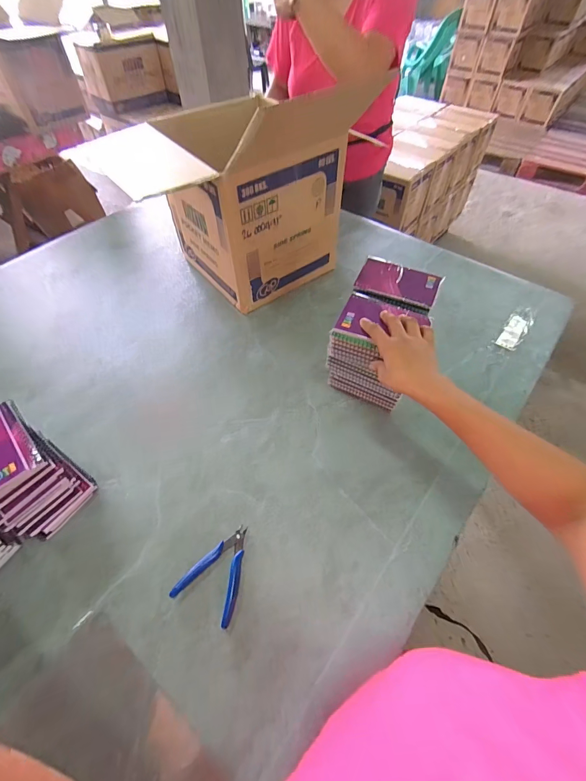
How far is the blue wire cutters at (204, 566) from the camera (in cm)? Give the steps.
Edges: (242, 527), (223, 629)
Physical size ≈ 14.3 cm
Size in pixels = √((242 - 223)² + (629 - 527)²) = 104 px
Focal length ≈ 340 px
Depth = focal length · physical size / size in pixels = 340 · 14.3 / 104 = 46.8 cm
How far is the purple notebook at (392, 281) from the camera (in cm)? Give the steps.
Edges: (359, 272), (437, 295)
Physical size ≈ 13.4 cm
Size in pixels = √((437 - 359)² + (295 - 272)²) = 81 px
Depth = focal length · physical size / size in pixels = 340 · 13.4 / 81 = 56.2 cm
